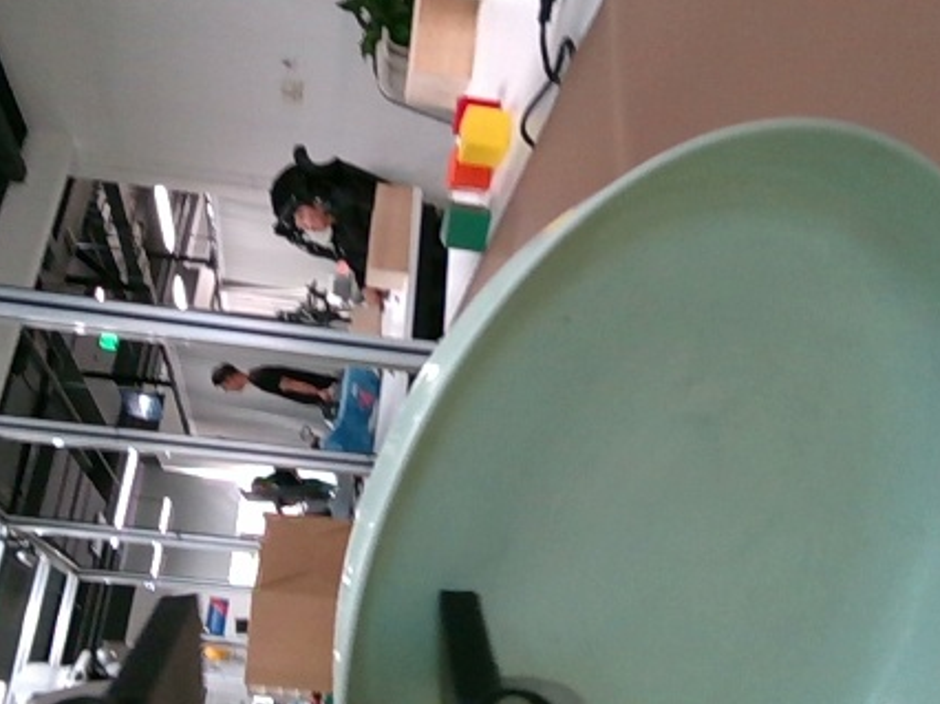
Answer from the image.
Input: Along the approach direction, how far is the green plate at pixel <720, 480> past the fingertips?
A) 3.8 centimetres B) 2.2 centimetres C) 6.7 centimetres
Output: B
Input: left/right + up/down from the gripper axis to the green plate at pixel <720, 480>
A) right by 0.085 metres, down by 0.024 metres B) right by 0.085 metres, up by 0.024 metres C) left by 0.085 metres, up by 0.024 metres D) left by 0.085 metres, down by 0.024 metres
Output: B
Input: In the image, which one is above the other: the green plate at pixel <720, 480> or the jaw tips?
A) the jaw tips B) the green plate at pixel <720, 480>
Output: B
